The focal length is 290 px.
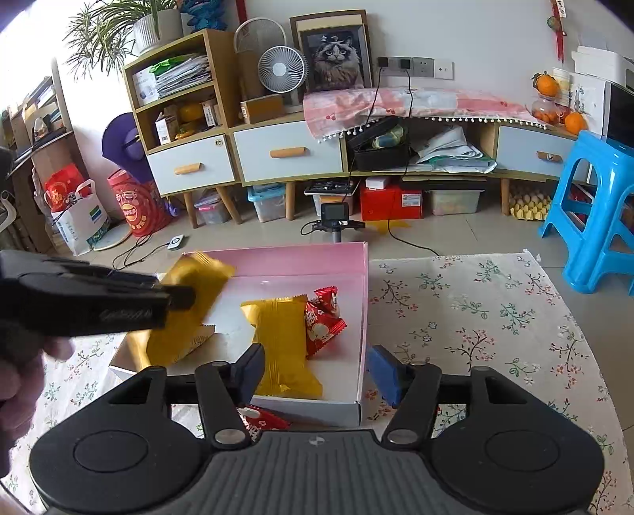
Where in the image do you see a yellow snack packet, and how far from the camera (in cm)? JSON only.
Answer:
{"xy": [281, 336], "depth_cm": 25.1}

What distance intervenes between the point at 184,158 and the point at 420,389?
1.158 meters

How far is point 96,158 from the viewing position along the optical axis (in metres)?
1.243

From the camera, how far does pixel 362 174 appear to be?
970 millimetres

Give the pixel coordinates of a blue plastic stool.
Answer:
[594,213]

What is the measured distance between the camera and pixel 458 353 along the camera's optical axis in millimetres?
259

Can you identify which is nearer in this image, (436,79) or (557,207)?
(557,207)

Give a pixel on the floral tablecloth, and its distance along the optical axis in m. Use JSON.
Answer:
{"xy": [475, 324], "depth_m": 0.282}

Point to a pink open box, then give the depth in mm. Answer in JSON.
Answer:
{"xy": [300, 258], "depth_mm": 359}

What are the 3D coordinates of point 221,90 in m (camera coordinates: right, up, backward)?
(-0.335, 0.652, -0.820)

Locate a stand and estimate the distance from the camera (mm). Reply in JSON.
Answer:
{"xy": [335, 215], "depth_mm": 897}

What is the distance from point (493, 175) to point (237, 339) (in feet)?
3.327

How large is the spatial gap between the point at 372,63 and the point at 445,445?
123.6 cm

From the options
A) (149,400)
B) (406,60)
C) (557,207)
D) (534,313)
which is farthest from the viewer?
(406,60)

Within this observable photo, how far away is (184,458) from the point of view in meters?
0.045

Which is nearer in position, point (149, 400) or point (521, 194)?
point (149, 400)

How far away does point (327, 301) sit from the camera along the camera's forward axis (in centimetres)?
28.5

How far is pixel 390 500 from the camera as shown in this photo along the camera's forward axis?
0.038 meters

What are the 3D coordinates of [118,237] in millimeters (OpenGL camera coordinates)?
(-1092, 232, -1326)

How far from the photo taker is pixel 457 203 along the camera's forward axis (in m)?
1.020

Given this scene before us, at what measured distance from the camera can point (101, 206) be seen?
4.376ft

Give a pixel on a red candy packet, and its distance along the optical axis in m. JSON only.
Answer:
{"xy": [261, 421], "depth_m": 0.200}

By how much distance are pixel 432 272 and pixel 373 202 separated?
735 millimetres
